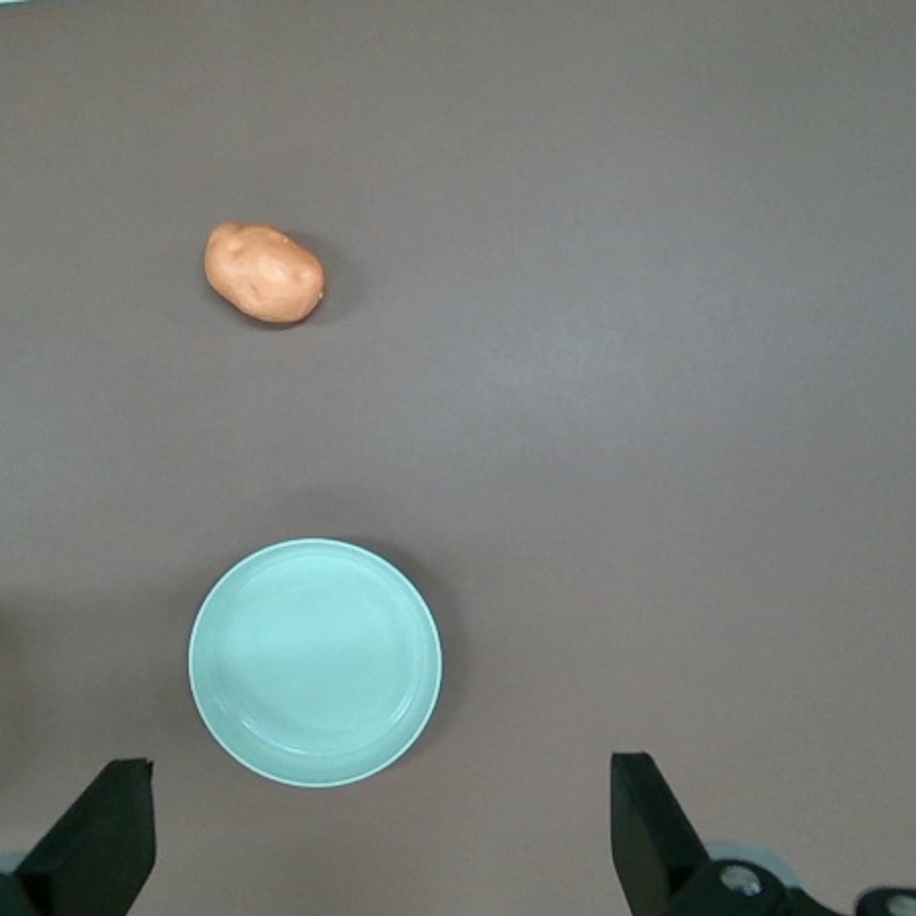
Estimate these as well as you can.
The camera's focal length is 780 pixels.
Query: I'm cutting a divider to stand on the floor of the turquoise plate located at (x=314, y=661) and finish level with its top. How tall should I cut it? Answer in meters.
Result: 0.017m
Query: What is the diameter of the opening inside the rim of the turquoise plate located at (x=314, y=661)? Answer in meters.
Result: 0.186m
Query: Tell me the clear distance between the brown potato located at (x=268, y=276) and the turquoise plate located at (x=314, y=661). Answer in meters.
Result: 0.168m
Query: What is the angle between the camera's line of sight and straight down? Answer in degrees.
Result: 2°
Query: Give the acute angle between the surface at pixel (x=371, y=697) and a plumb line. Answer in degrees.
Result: 88°
